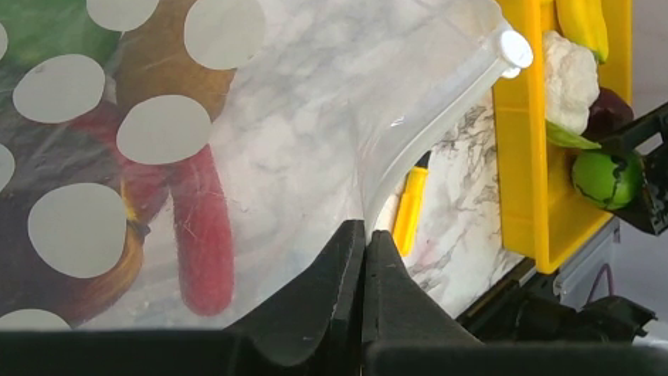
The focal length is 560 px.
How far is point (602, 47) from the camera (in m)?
0.664
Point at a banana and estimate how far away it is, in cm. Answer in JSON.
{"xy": [579, 9], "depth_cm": 64.5}
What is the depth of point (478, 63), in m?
0.187
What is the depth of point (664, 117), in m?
0.584
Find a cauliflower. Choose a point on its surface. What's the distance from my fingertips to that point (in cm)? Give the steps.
Where the fingertips would meet: at (362, 243), depth ≈ 14.9 cm
Cauliflower: at (573, 88), depth ≈ 55.7 cm
Forward = object depth − fingertip depth = 55.7 − 14.9 = 40.8 cm
Right of the fingertips ≈ 19.4 cm
Down from the fingertips ≈ -10.3 cm
Total distance = √(forward² + right² + down²) = √(40.8² + 19.4² + (-10.3)²) = 46.3 cm
